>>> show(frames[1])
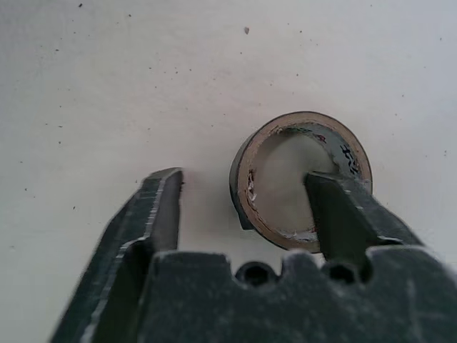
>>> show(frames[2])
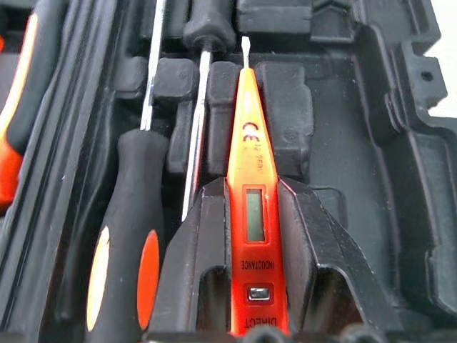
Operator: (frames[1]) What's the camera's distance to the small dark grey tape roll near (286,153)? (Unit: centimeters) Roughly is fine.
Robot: 12 cm.
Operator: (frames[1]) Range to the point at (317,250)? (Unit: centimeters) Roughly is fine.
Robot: 10 cm.
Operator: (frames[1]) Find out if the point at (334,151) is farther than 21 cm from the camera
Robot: No.
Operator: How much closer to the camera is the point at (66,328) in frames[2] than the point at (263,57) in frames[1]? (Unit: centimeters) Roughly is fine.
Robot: 3 cm.
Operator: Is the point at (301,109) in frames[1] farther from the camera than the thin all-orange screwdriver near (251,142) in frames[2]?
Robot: Yes.
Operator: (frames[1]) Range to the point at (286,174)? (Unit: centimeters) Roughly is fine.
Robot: 11 cm.
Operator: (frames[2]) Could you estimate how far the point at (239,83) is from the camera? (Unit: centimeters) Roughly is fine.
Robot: 11 cm.
